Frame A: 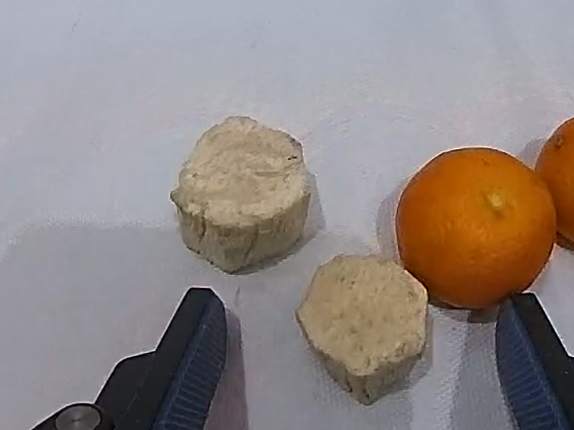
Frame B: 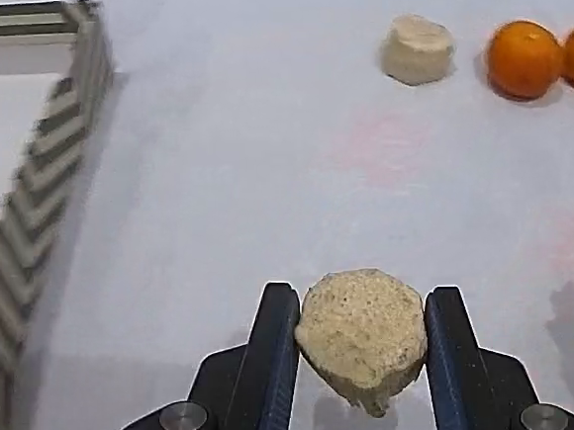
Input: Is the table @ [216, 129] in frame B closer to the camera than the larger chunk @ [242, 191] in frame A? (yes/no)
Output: No
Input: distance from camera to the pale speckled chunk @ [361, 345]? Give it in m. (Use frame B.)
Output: Approx. 0.108 m
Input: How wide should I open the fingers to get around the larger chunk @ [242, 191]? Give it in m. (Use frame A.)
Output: Approx. 0.030 m
